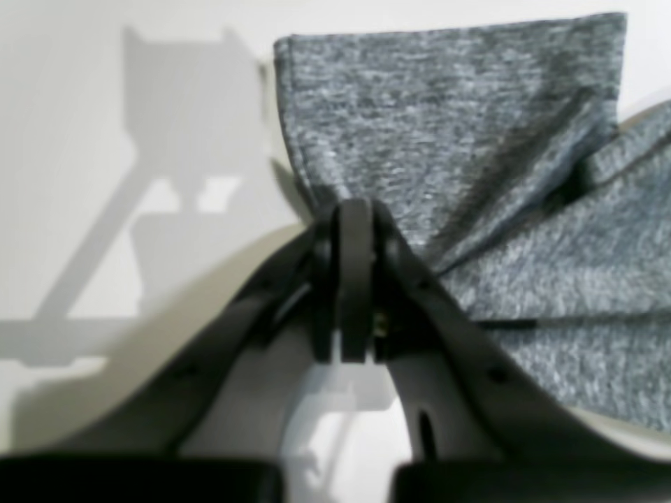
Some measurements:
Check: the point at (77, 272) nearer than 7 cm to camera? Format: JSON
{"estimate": false}
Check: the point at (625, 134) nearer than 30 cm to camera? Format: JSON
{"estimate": true}
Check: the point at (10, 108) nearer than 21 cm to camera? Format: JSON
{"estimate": true}
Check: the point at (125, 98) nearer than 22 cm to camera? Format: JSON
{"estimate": true}
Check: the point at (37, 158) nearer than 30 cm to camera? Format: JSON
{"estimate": true}
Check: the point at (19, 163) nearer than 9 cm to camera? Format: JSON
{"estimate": false}
